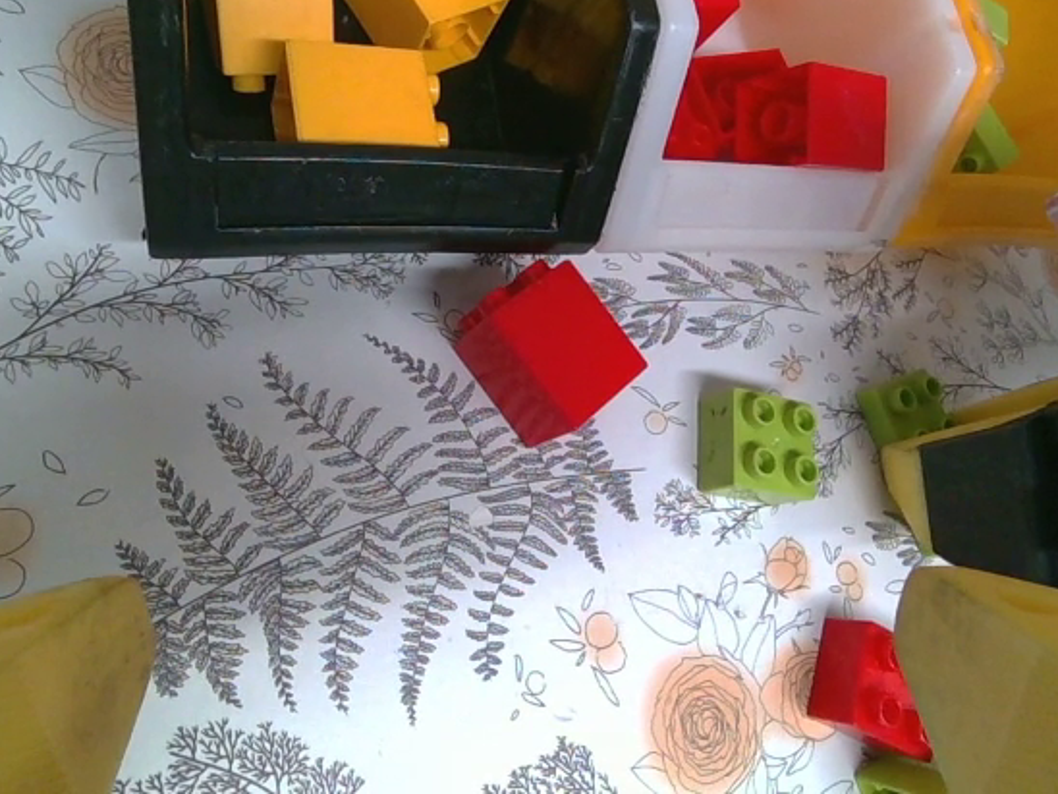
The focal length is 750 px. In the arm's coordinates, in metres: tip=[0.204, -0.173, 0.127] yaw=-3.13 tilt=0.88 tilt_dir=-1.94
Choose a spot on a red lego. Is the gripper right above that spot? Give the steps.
Red lego: pixel (547, 350)
Where the gripper would land: (341, 607)
Gap right in the picture ≈ 0.045 m
Gap up in the picture ≈ 0.064 m
Picture right, in the arm's axes = (cos(yaw), sin(yaw)) = (cos(-3.13), sin(-3.13)) = (-1.000, -0.012)
Picture up, in the arm's axes = (-sin(yaw), cos(yaw)) = (0.012, -1.000)
Move = gap right × picture right + gap up × picture up = 0.045 × (-1.000, -0.012) + 0.064 × (0.012, -1.000) = (-0.044, -0.065) m
New position = tip + move = (0.204, -0.173) + (-0.044, -0.065) = (0.160, -0.238) m
Distance to move = √((-0.044)² + (-0.065)²) = 0.078 m
Lined up (within 0.02 m)? 0.078 ≥ 0.02, so no
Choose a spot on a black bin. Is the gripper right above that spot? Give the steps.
Black bin: pixel (537, 113)
Where the gripper would land: (341, 607)
Gap right in the picture ≈ 0.045 m
Gap up in the picture ≈ 0.141 m
Picture right, in the arm's axes = (cos(yaw), sin(yaw)) = (cos(-3.13), sin(-3.13)) = (-1.000, -0.012)
Picture up, in the arm's axes = (-sin(yaw), cos(yaw)) = (0.012, -1.000)
Move = gap right × picture right + gap up × picture up = 0.045 × (-1.000, -0.012) + 0.141 × (0.012, -1.000) = (-0.043, -0.142) m
New position = tip + move = (0.204, -0.173) + (-0.043, -0.142) = (0.161, -0.315) m
Distance to move = √((-0.043)² + (-0.142)²) = 0.148 m
Lined up (within 0.02 m)? 0.148 ≥ 0.02, so no
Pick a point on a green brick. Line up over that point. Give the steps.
Green brick: pixel (757, 437)
Where the gripper would land: (341, 607)
Gap right in the picture ≈ 0.122 m
Gap up in the picture ≈ 0.049 m
Picture right, in the arm's axes = (cos(yaw), sin(yaw)) = (cos(-3.13), sin(-3.13)) = (-1.000, -0.012)
Picture up, in the arm's axes = (-sin(yaw), cos(yaw)) = (0.012, -1.000)
Move = gap right × picture right + gap up × picture up = 0.122 × (-1.000, -0.012) + 0.049 × (0.012, -1.000) = (-0.121, -0.050) m
New position = tip + move = (0.204, -0.173) + (-0.121, -0.050) = (0.083, -0.223) m
Distance to move = √((-0.121)² + (-0.050)²) = 0.131 m
Lined up before moving (within 0.02 m)? 0.131 ≥ 0.02, so no
